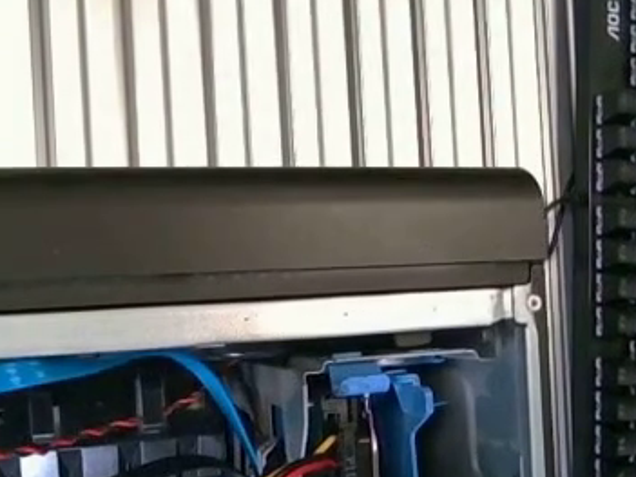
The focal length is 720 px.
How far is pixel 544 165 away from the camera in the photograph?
44.2 cm

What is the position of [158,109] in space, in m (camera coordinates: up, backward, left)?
(0.065, -0.370, 0.082)

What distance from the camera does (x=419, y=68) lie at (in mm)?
423

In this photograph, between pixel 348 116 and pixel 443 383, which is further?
pixel 348 116

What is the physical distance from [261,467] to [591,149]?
288 millimetres

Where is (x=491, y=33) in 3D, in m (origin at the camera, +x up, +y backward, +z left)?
(0.119, -0.440, -0.101)

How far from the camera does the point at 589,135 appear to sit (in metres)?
0.43

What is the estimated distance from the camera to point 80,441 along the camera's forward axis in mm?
230

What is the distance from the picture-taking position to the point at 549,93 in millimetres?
448

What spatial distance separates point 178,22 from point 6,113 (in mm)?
99

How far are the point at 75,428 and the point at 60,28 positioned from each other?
214mm

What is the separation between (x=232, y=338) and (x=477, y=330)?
0.09 metres

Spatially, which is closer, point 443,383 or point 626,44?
point 443,383

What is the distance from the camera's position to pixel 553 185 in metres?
0.44

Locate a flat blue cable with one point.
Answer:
(17, 376)

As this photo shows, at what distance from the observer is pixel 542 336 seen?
22.2cm

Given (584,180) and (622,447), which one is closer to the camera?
(622,447)

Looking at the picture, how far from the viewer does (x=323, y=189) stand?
204 millimetres
